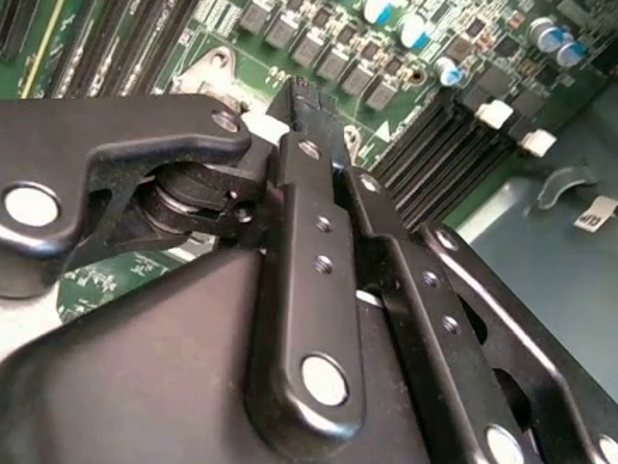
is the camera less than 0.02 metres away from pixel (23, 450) Nope.
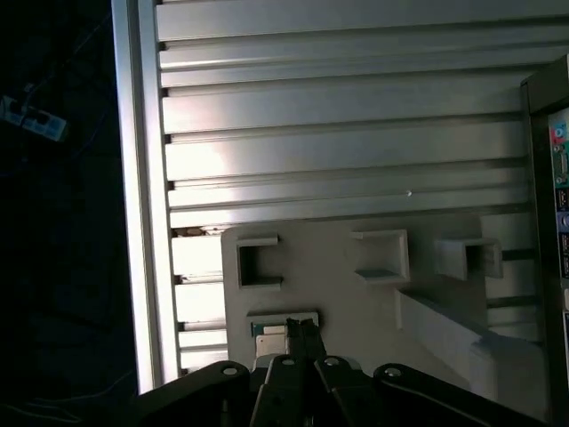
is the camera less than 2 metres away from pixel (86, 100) Yep.
